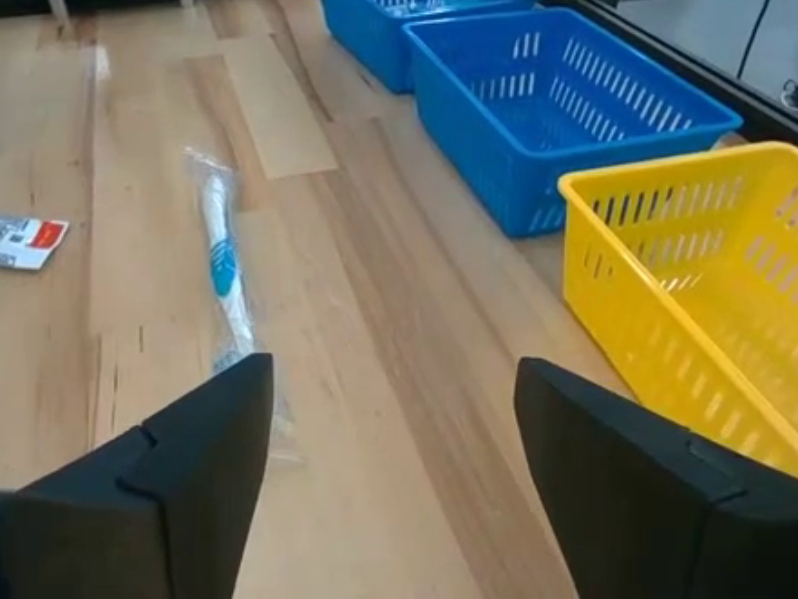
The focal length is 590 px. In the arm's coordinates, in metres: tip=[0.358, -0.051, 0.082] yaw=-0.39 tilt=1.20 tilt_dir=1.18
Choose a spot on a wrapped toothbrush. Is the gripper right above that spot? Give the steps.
Wrapped toothbrush: pixel (221, 257)
Spot straight below the gripper: (387, 583)
Gap right in the image ≈ -0.068 m
Gap up in the image ≈ 0.130 m
Image right, in the arm's axes = (cos(yaw), sin(yaw)) = (cos(-0.39), sin(-0.39)) = (0.925, -0.380)
Image up, in the arm's axes = (-sin(yaw), cos(yaw)) = (0.380, 0.925)
Move = gap right · image right + gap up · image up = -0.068 · (0.925, -0.380) + 0.130 · (0.380, 0.925) = (-0.014, 0.146) m
Target = tip + move = (0.358, -0.051) + (-0.014, 0.146) = (0.344, 0.095) m
Length of the move = √((-0.014)² + 0.146²) = 0.147 m
Lined up (within 0.02 m)? 0.147 ≥ 0.02, so no
